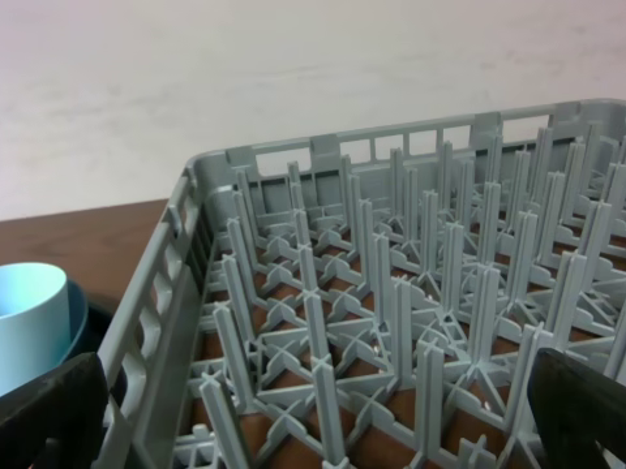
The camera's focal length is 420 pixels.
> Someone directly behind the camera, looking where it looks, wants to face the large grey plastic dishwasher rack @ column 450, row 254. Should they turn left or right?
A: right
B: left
A
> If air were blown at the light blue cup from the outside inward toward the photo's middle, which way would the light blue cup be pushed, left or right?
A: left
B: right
B
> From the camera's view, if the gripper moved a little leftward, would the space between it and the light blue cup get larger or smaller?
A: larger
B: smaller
B
